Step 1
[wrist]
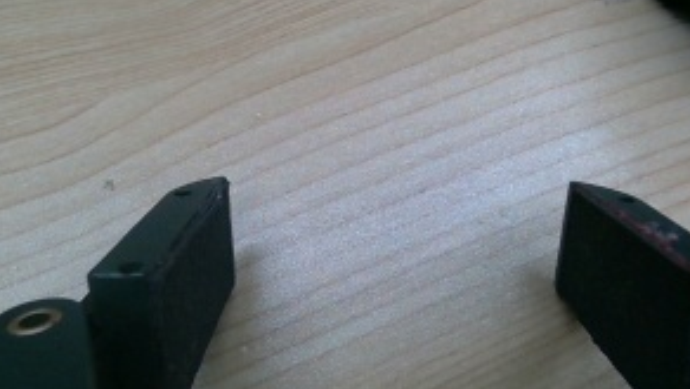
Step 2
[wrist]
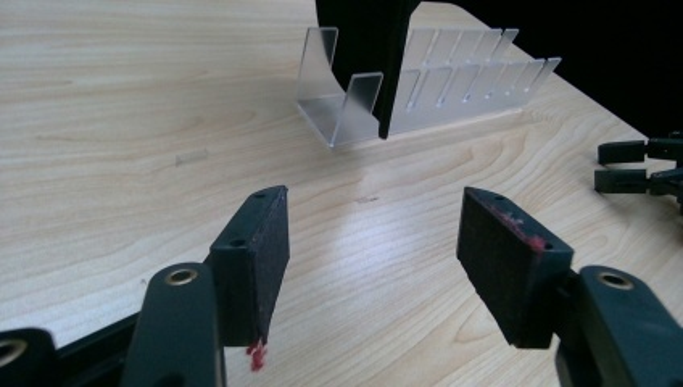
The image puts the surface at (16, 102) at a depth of 230 mm.
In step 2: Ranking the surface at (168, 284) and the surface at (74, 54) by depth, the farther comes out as the surface at (74, 54).
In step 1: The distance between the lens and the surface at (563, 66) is 135 mm.
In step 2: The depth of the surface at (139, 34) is 317 mm.
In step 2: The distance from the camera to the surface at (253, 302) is 74 mm.
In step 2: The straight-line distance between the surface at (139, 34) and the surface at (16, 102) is 125 mm.
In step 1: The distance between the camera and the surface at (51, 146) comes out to 123 mm.
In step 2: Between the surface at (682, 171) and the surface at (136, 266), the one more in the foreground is the surface at (136, 266).
